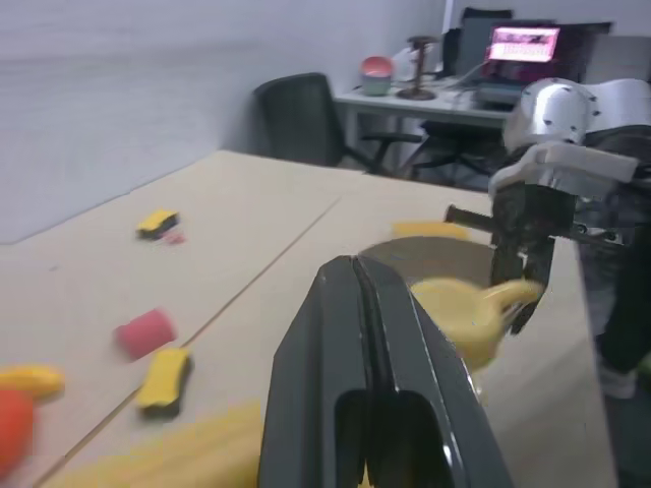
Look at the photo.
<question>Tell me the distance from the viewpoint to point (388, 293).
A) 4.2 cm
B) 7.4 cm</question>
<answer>B</answer>
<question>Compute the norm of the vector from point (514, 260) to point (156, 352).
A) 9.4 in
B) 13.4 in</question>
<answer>B</answer>
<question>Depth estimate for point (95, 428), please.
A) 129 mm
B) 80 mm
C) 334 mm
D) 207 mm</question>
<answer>C</answer>
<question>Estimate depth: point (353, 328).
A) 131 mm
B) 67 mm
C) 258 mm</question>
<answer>B</answer>
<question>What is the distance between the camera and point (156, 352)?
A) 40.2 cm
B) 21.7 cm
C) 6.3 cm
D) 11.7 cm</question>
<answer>A</answer>
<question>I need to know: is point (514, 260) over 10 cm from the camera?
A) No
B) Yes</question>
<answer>B</answer>
